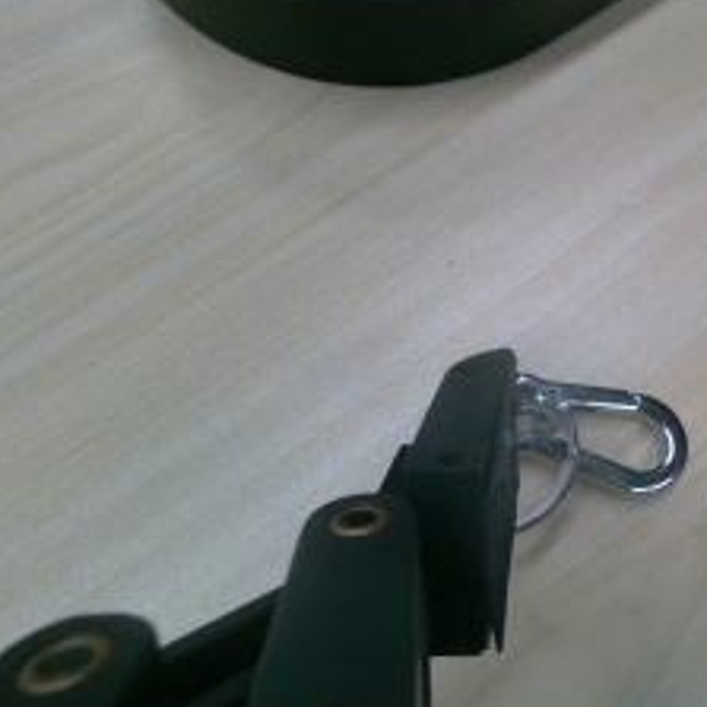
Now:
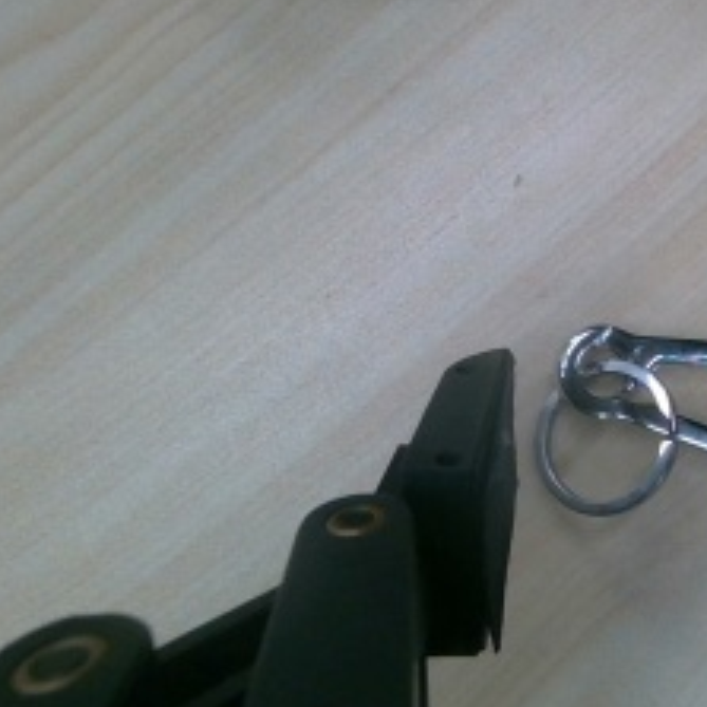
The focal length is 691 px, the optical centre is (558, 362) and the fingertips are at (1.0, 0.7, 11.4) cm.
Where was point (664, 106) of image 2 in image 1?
[575, 210]
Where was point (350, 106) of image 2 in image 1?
[315, 205]
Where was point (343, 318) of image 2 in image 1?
[292, 368]
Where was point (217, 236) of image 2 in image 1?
[190, 299]
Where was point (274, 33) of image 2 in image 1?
[259, 152]
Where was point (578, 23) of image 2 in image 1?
[505, 150]
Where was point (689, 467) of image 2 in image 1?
[602, 505]
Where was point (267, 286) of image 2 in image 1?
[229, 340]
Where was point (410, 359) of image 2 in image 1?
[348, 404]
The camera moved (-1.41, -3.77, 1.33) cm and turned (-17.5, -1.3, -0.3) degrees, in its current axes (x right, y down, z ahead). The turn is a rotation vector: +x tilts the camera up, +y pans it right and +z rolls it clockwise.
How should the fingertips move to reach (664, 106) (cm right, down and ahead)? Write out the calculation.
Same point in image 1: (575, 210)
Lens distortion: small
With the camera's turn undone = (575, 210) rotated by (17.5, 1.3, 0.3) degrees = (595, -36)
Shift in y = -36 - 106 = -142 px
Pixels from centre = -36 - 362 = -398 px
Depth = (focal length * move down - pixels from centre * move ahead) / shift = (691 * (-3.77) - (-398) * 1.33) / (-142) = (-2605.07 - (-529.34)) / (-142) = -2075.73 / (-142) = 14.6 cm
Right of the camera = (x - centre x) * depth / focal length = (664 - 558) * 14.6 / 691 = 2.2 cm
Down from the camera = (y - centre y) * depth / focal length = (106 - 362) * 14.6 / 691 = -5.4 cm
Offset = (right, down, depth) - fingertips = (2.2, -5.4, 14.6) - (1.0, 0.7, 11.4) = (1.2, -6.1, 3.2) cm
Between the fingers? no
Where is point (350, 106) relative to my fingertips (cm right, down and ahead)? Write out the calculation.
Same point in image 1: (315, 205)
Lens distortion: small
With the camera's turn undone = (315, 205) rotated by (17.5, 1.3, 0.3) degrees = (304, -41)
Shift in y = -41 - 106 = -147 px
Pixels from centre = -41 - 362 = -403 px
Depth = (focal length * move down - pixels from centre * move ahead) / shift = (691 * (-3.77) - (-403) * 1.33) / (-147) = (-2605.07 - (-535.99)) / (-147) = -2069.08 / (-147) = 14.1 cm
Right of the camera = (x - centre x) * depth / focal length = (350 - 558) * 14.1 / 691 = -4.2 cm
Down from the camera = (y - centre y) * depth / focal length = (106 - 362) * 14.1 / 691 = -5.2 cm
Offset = (right, down, depth) - fingertips = (-4.2, -5.2, 14.1) - (1.0, 0.7, 11.4) = (-5.2, -5.9, 2.7) cm
Between the fingers? no
